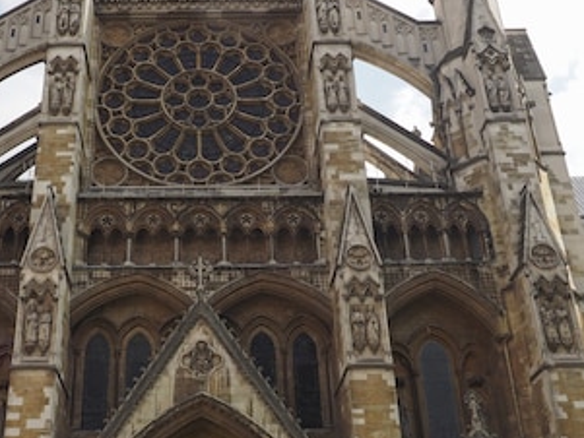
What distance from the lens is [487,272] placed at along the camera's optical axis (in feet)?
62.2

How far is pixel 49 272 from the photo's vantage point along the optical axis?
16.9 metres

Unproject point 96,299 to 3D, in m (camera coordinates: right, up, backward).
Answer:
(-4.23, -1.74, -17.94)

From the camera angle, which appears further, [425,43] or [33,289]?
[425,43]

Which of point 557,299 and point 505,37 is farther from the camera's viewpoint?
point 505,37

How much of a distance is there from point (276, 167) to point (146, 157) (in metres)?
3.23

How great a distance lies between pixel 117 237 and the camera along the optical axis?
743 inches

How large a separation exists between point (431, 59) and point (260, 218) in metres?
7.09

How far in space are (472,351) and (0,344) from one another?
1023 cm

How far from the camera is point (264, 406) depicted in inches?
632

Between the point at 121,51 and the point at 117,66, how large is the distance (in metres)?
0.49

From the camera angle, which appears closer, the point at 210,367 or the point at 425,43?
the point at 210,367

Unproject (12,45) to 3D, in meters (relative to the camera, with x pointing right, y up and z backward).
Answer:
(-7.46, 4.66, -21.97)

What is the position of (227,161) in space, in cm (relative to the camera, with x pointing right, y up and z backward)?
(-160, 142, -2095)

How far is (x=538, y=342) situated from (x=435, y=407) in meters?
2.56

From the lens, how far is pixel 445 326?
750 inches

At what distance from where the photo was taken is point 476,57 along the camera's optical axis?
834 inches

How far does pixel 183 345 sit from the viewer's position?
16425 mm

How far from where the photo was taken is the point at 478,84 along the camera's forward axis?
68.6 ft

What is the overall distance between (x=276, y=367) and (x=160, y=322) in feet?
8.88

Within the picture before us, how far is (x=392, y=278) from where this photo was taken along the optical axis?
18692 millimetres
